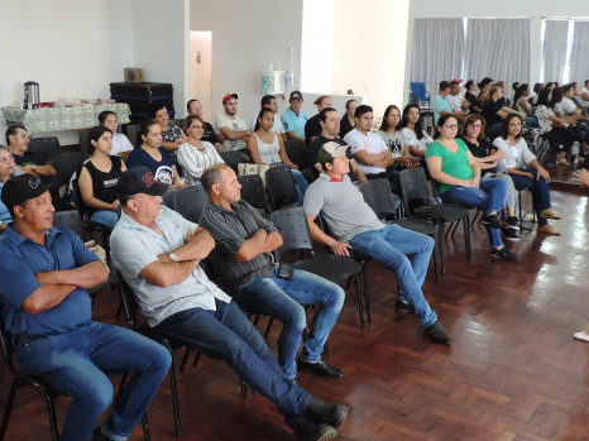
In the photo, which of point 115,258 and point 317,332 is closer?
point 115,258

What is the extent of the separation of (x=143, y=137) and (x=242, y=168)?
131 centimetres

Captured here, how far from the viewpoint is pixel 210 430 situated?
3.30 m

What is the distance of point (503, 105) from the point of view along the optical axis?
33.1 ft

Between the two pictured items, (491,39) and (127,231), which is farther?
(491,39)

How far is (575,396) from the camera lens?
381cm

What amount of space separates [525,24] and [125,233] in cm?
898

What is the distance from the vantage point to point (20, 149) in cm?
531

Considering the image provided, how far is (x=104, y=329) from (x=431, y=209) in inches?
140

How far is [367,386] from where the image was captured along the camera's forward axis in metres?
3.80

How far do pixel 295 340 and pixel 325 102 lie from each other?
18.5ft

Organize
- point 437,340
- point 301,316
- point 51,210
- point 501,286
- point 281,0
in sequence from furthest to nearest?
point 281,0 → point 501,286 → point 437,340 → point 301,316 → point 51,210

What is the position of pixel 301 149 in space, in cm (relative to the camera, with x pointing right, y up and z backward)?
(7, 78, -735)

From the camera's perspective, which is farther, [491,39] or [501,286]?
[491,39]

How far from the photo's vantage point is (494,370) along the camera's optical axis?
160 inches

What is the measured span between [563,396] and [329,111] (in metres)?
3.33

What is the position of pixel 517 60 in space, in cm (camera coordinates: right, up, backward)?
(343, 249, -1054)

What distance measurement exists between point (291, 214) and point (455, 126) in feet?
8.11

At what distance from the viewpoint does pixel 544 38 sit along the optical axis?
10.3m

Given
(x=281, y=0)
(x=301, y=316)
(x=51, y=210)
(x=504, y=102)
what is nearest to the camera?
(x=51, y=210)

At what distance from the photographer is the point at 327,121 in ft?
20.1

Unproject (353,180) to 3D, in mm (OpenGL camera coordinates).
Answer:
(565, 396, -6538)

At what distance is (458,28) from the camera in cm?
1103
